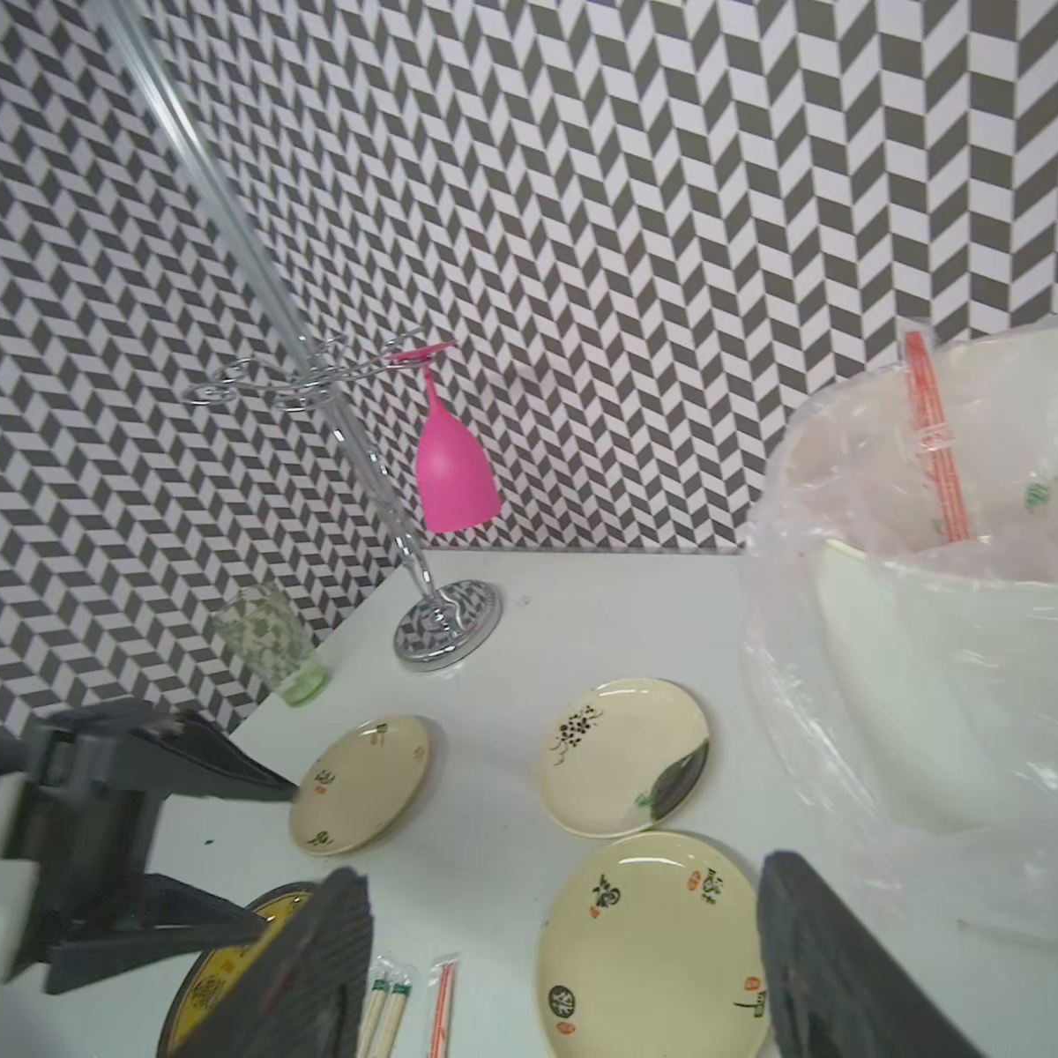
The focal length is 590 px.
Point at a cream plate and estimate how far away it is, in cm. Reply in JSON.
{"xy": [627, 743], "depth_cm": 49.9}
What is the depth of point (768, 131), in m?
0.44
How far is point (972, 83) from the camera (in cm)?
37.1
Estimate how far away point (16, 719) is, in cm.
62.6
